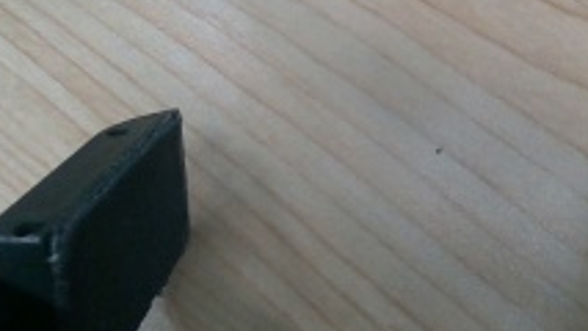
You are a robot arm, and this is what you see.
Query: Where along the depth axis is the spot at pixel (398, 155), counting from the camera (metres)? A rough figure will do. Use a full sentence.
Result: The spot at pixel (398, 155) appears at a camera distance of 0.11 metres.
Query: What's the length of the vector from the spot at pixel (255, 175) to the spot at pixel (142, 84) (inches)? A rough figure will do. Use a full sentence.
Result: The estimated distance from the spot at pixel (142, 84) to the spot at pixel (255, 175) is 1 inch.
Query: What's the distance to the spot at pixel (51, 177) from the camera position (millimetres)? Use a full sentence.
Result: In camera coordinates, the spot at pixel (51, 177) has a depth of 73 millimetres.
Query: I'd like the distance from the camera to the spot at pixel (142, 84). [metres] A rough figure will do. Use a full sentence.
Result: The camera sees the spot at pixel (142, 84) at a depth of 0.12 metres.
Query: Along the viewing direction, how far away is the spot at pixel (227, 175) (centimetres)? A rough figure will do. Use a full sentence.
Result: Looking through the camera, the spot at pixel (227, 175) is about 11 centimetres away.
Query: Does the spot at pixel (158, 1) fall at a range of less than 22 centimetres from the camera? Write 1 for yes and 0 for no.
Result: 1
